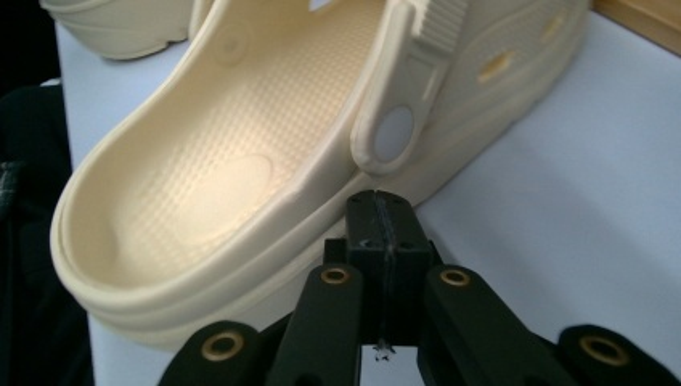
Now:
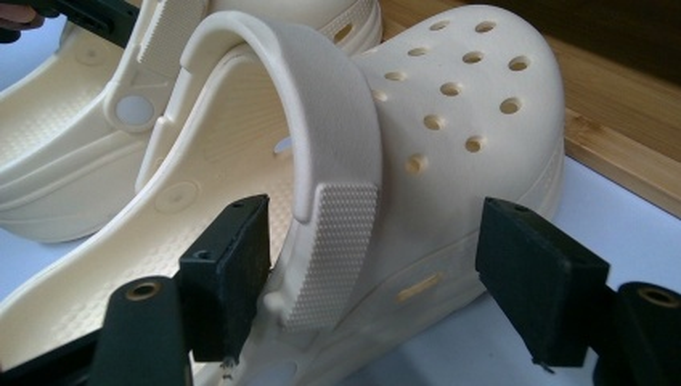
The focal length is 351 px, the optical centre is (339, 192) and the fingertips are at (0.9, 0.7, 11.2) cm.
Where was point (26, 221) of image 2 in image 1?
[91, 28]
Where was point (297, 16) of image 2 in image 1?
out of view
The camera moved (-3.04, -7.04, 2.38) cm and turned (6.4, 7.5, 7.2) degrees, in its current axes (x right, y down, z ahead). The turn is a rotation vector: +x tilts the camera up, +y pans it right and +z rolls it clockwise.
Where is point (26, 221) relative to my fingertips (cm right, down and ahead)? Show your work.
Same point in image 1: (91, 28)
Lens distortion: small
Without the rotation = (91, 28) rotated by (-6.4, -7.5, -7.2) degrees = (9, 95)
Shift in y = 95 - 221 = -126 px
Pixels from centre = 95 - 192 = -97 px
Depth = (focal length · move down - pixels from centre · move ahead) / shift = (351 · (-7.04) - (-97) · 2.38) / (-126) = (-2471.04 - (-230.86)) / (-126) = -2240.18 / (-126) = 17.8 cm
Right of the camera ≈ -16.1 cm
Down from the camera ≈ 1.5 cm
Offset = (right, down, depth) - fingertips = (-16.1, 1.5, 17.8) - (0.9, 0.7, 11.2) = (-17.0, 0.8, 6.6) cm
Between the fingers? no
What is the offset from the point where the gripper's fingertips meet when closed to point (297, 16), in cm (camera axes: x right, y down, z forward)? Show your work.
Same point in image 1: out of view, so can't triangulate
Estimated depth ≈ 20.3 cm
Right of the camera = (x - centre x) · depth / focal length = (297 - 339) · 20.3 / 351 = -2.4 cm
Down from the camera = (y - centre y) · depth / focal length = (16 - 192) · 20.3 / 351 = -10.2 cm
Offset = (right, down, depth) - fingertips = (-2.4, -10.2, 20.3) - (0.9, 0.7, 11.2) = (-3.3, -10.9, 9.1) cm
Between the fingers? no
